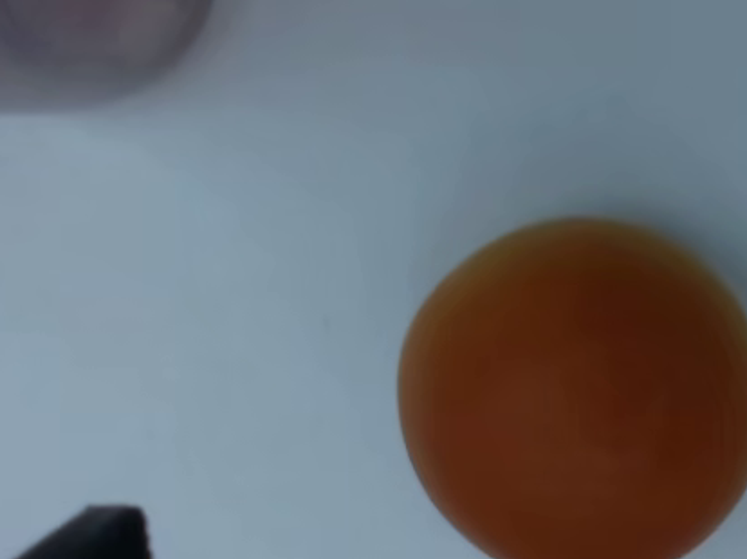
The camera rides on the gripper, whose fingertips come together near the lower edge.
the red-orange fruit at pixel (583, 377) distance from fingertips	75 millimetres
